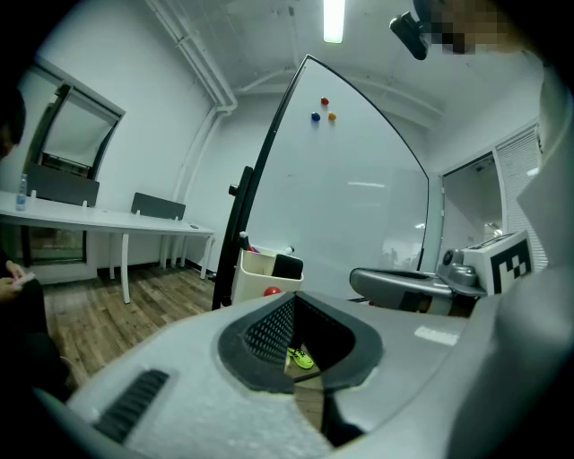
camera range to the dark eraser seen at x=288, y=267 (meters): 0.247
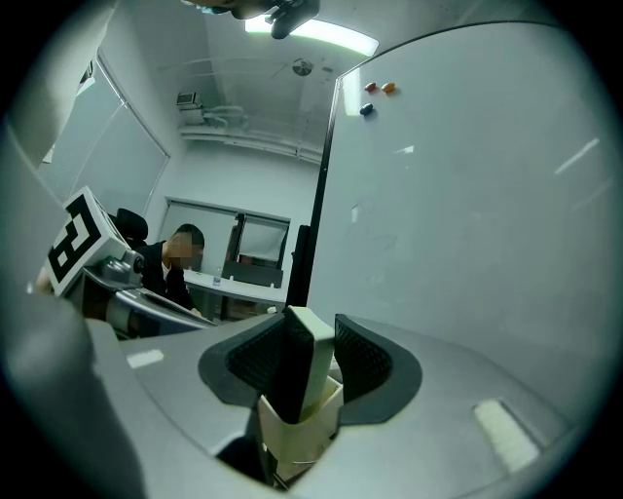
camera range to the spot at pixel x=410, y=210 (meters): 0.138
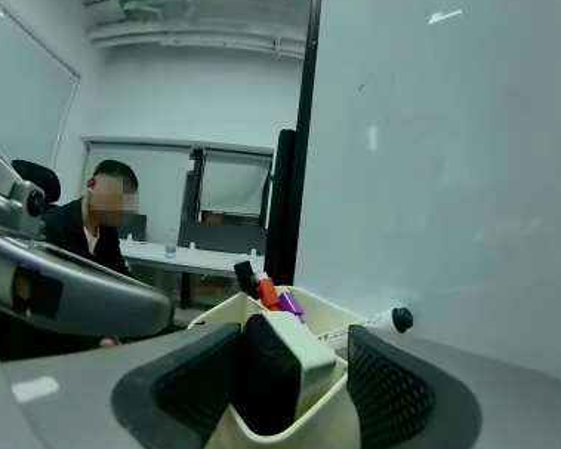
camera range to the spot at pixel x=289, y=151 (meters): 0.234
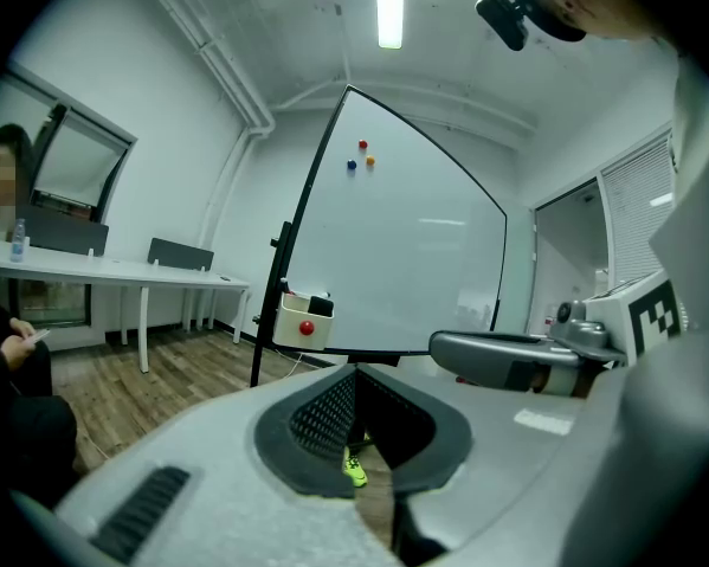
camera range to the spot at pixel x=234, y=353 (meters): 1.681
